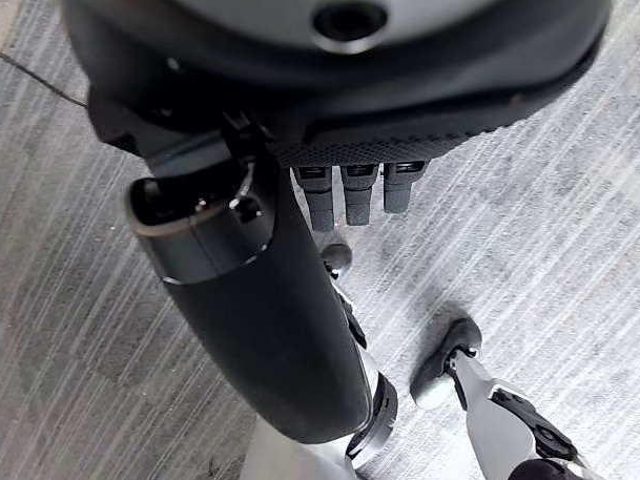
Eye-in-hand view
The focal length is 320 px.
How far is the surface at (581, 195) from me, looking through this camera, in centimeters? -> 57.1 centimeters.
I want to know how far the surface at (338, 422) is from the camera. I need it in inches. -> 4.7 inches.
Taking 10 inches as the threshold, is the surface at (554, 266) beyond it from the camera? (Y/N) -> Y.
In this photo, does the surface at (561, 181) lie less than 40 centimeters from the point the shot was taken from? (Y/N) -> N.
